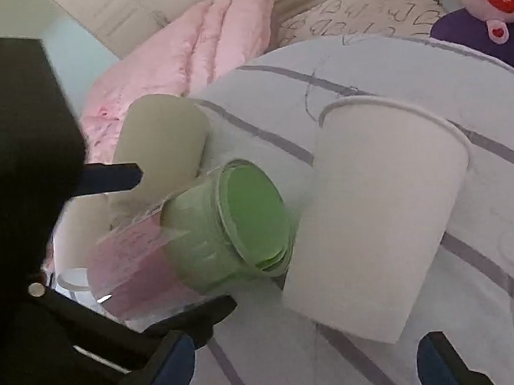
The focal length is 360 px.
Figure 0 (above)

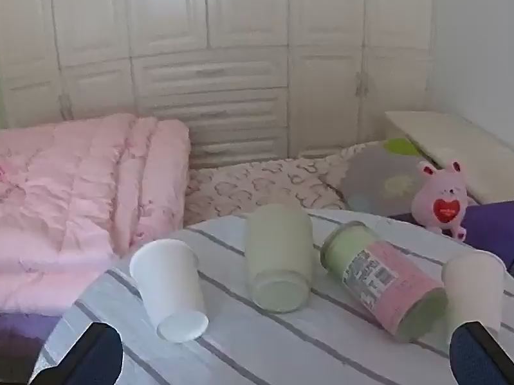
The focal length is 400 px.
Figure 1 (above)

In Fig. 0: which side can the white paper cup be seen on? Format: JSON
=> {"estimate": "right"}
